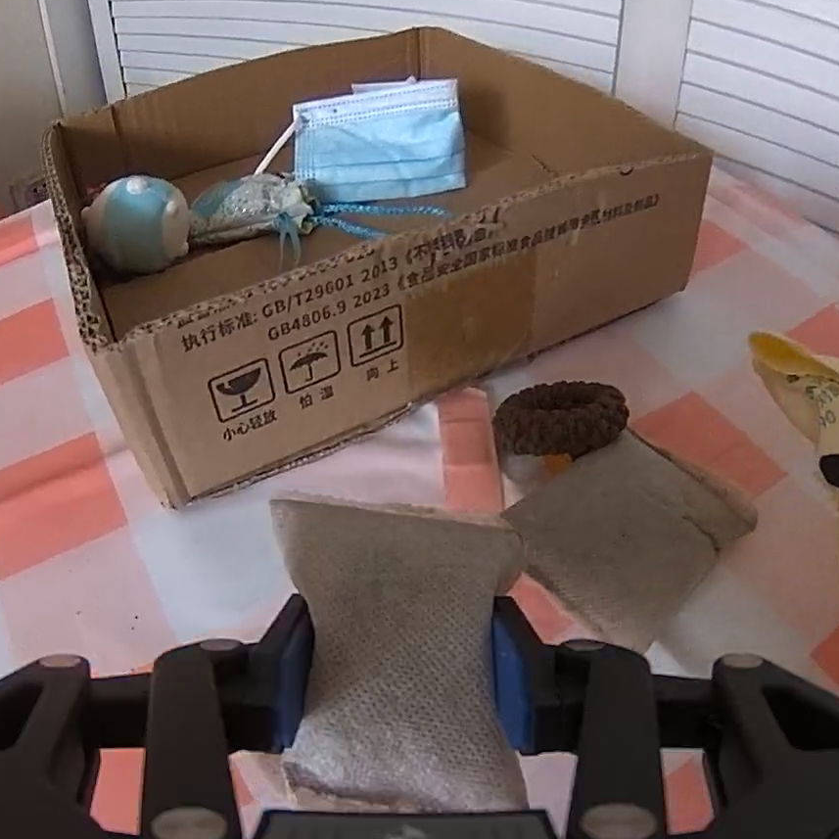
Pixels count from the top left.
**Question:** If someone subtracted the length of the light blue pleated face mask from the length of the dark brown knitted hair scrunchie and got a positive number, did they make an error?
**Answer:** yes

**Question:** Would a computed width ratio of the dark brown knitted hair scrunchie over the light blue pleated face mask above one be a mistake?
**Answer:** yes

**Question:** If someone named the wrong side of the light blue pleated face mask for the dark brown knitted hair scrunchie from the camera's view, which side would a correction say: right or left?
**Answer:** right

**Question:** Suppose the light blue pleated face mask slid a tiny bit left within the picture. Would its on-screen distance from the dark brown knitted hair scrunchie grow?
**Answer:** yes

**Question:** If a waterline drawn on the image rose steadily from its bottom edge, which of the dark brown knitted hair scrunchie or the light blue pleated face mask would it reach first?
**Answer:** the dark brown knitted hair scrunchie

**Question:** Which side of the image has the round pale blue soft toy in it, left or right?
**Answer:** left

